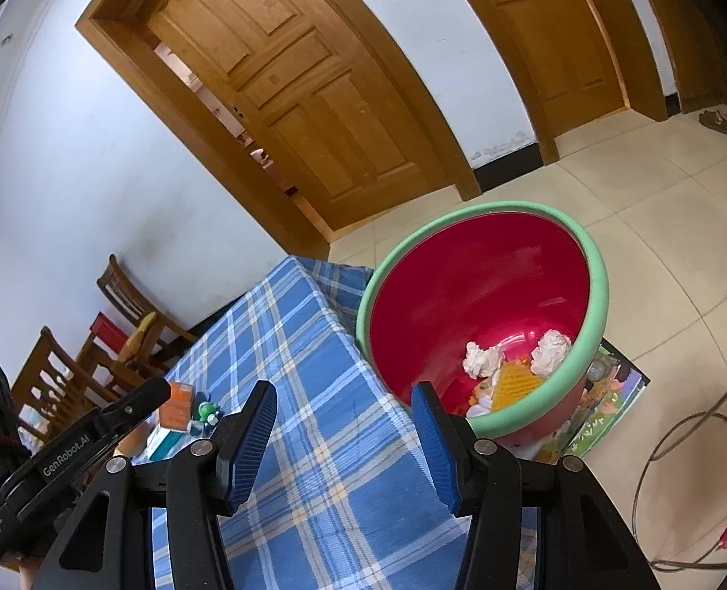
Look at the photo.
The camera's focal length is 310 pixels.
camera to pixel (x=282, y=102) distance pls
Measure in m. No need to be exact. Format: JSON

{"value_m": 1.28}

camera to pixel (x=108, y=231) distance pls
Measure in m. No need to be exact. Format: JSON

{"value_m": 1.37}

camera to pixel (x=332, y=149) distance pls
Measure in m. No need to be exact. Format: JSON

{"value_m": 1.46}

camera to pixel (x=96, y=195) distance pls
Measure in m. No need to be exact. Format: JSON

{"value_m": 1.20}

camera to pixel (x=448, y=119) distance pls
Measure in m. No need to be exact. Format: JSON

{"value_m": 1.07}

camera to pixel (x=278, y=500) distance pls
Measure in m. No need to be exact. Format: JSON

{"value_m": 0.20}

